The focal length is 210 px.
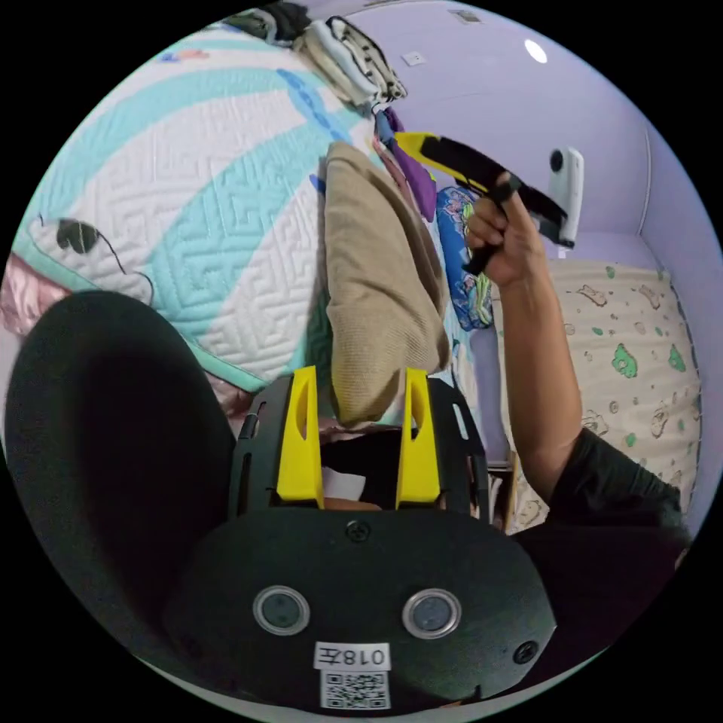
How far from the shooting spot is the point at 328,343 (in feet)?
0.723

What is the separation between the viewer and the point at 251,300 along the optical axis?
0.143 m

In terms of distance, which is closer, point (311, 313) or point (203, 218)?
point (203, 218)

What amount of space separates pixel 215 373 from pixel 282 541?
0.149 m

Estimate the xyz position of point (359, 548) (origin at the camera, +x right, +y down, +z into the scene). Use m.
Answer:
(-0.001, 0.046, 0.042)

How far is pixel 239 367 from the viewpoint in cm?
15.8

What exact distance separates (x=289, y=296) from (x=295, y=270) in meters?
0.024

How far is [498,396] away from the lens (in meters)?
1.212

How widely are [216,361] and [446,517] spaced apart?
173 millimetres

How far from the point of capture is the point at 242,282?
0.433 ft

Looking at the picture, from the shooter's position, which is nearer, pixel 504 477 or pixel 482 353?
pixel 504 477

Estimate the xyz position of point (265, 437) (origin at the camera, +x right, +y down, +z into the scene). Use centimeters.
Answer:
(-4.0, 2.9, 7.8)

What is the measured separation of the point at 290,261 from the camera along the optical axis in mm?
162

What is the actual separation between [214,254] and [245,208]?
0.151 ft

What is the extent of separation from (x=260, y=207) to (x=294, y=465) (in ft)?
0.603

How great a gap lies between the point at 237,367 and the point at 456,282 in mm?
1166

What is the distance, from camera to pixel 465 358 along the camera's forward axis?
3.585 ft

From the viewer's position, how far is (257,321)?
0.502ft

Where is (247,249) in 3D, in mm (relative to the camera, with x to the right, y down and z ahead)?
(-86, -87, 128)

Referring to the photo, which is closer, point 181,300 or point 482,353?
point 181,300

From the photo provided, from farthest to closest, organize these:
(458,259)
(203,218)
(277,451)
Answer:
(458,259)
(203,218)
(277,451)

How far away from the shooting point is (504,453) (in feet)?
3.540

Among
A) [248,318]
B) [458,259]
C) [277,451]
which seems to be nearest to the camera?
[277,451]
